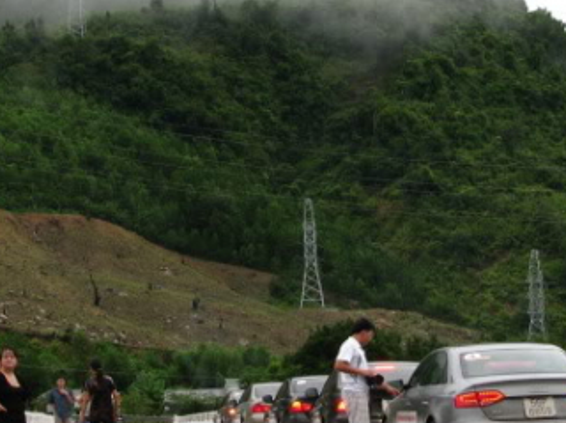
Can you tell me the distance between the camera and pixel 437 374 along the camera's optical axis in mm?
19138

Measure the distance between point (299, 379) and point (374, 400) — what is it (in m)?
8.08

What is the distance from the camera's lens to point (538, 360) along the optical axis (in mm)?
18708

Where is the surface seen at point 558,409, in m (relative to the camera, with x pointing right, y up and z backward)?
(2.97, -2.14, -17.82)

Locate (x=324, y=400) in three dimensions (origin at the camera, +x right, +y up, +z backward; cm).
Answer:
(64, -294, -2552)

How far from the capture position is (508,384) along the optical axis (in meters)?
17.8

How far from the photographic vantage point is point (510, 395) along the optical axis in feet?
58.4

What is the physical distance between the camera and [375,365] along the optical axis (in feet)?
80.7

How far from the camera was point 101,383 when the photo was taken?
85.3 ft

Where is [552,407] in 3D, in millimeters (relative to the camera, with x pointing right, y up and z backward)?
(2916, -2124, -17839)

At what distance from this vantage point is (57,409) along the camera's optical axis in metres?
36.2

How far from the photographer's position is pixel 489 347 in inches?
745

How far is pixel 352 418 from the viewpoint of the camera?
1914 centimetres
